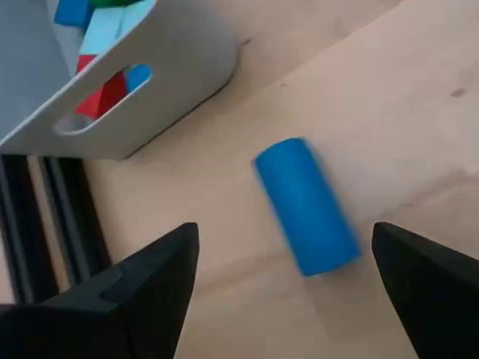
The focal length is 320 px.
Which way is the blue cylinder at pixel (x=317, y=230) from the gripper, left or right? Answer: Right
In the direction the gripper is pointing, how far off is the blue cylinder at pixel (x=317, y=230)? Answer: 35 mm
